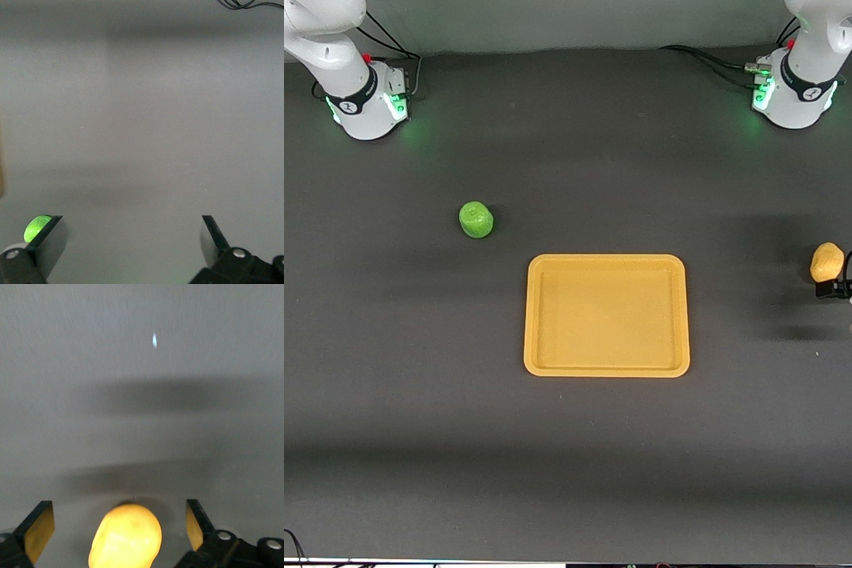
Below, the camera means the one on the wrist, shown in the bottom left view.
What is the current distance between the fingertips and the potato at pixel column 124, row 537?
Roughly 57 mm
